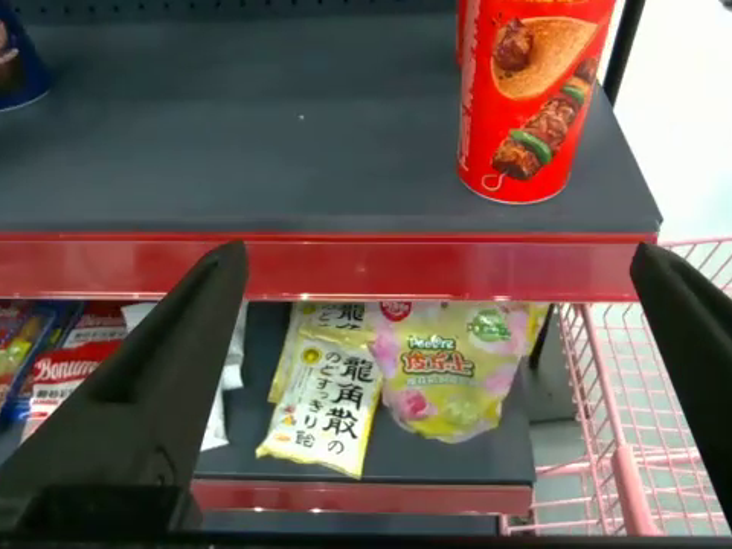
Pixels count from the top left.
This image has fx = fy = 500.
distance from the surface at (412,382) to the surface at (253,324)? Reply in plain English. ~294 mm
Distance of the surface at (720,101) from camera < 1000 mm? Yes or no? no
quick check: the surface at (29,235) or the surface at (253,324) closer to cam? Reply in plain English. Closer: the surface at (29,235)
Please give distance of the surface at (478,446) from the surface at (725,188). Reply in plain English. The distance is about 1637 mm.
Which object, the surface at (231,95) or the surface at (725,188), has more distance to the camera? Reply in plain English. It would be the surface at (725,188).
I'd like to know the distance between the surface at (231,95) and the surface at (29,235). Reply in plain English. Looks like 169 mm.
